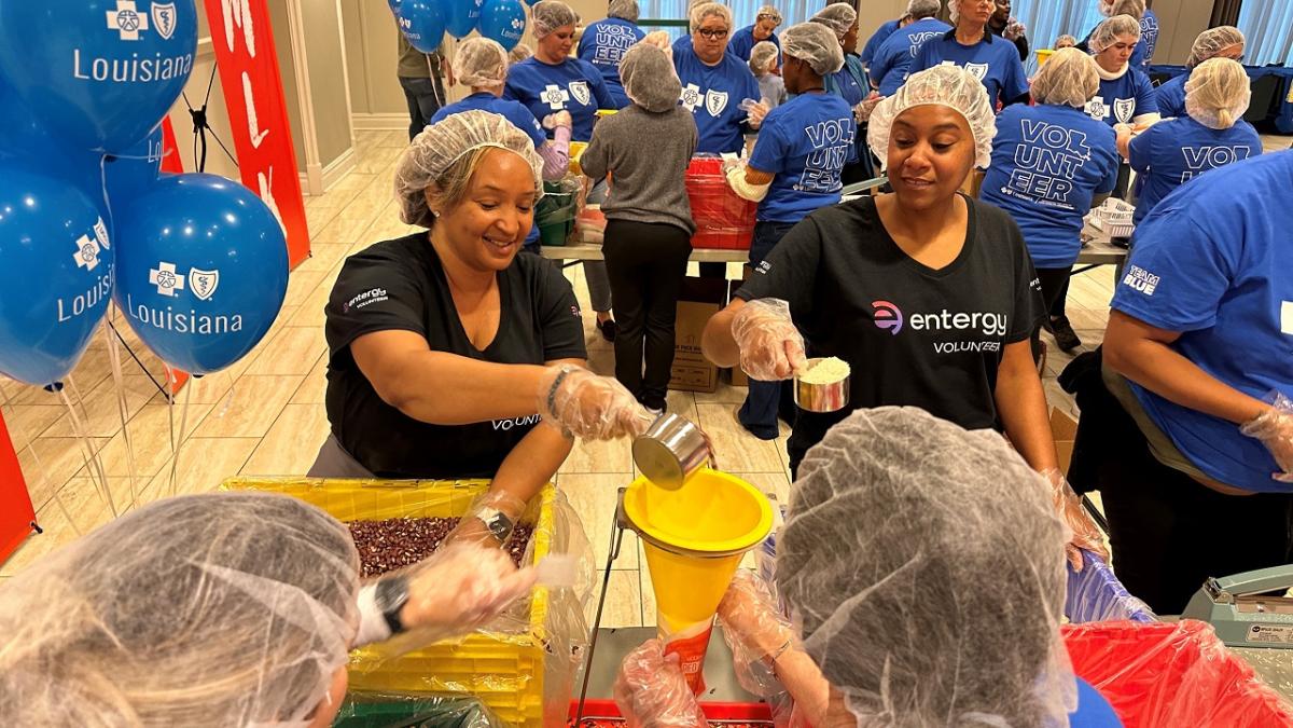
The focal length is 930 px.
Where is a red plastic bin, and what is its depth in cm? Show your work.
Position in the image: (718, 207)
Edges: (696, 156), (735, 249)
Span in pixels = √((735 - 696)² + (249 - 156)²) = 101 px
Physical span ≈ 34.9 cm
Depth = focal length × physical span / span in pixels = 930 × 34.9 / 101 = 321.4 cm
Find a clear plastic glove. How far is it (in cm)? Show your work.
Position in the image: (754, 632)
Edges: (742, 568), (765, 696)
Span in pixels = √((765 - 742)² + (696 - 568)²) = 130 px
Physical span ≈ 17.6 cm
Depth = focal length × physical span / span in pixels = 930 × 17.6 / 130 = 125.9 cm
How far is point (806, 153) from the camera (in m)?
2.918
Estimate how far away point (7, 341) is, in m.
1.333
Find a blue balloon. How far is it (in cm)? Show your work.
Position in the image: (199, 270)
Edges: (186, 174), (212, 371)
Span in pixels = √((212 - 186)² + (371 - 174)²) = 199 px
Physical span ≈ 33.2 cm
Depth = focal length × physical span / span in pixels = 930 × 33.2 / 199 = 155.2 cm
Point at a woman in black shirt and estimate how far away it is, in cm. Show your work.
Position in the image: (461, 332)
Edges: (458, 114), (492, 507)
Span in pixels = √((492 - 458)² + (507 - 114)²) = 394 px
Physical span ≈ 67.2 cm
Depth = focal length × physical span / span in pixels = 930 × 67.2 / 394 = 158.6 cm
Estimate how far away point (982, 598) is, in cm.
86.8
